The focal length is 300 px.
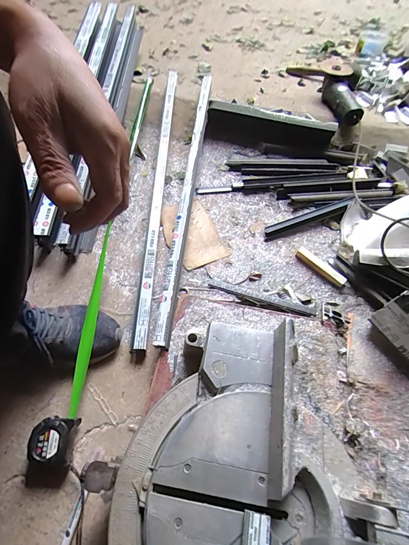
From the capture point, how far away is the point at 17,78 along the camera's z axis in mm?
206

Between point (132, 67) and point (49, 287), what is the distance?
849 millimetres

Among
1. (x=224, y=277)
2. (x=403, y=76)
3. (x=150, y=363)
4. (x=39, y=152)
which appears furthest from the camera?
(x=403, y=76)

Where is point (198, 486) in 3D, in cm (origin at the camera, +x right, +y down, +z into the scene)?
(-0.8, 27.6, 38.0)

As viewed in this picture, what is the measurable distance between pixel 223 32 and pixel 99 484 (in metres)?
1.898

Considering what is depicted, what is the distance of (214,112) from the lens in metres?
0.885

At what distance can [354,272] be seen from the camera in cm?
66.1

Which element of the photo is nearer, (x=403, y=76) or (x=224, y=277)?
(x=224, y=277)

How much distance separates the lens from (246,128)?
2.897 ft

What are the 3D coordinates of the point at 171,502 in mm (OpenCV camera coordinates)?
(-42, 288, 369)

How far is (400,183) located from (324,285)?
0.415 metres

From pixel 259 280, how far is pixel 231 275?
0.066 meters

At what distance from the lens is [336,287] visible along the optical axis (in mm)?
667

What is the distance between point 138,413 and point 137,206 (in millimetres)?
504

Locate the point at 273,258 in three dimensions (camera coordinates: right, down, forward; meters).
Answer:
(0.167, -0.034, 0.711)

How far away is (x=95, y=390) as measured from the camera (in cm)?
53.5

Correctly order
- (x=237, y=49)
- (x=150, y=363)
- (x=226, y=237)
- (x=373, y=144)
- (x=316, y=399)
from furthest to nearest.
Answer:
(x=237, y=49) > (x=373, y=144) > (x=226, y=237) > (x=150, y=363) > (x=316, y=399)

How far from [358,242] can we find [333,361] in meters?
0.324

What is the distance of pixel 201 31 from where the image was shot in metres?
1.391

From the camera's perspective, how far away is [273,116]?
869 mm

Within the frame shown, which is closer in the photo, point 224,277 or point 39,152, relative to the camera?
point 39,152

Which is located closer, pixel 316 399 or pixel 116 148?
pixel 116 148

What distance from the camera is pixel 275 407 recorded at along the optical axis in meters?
0.434
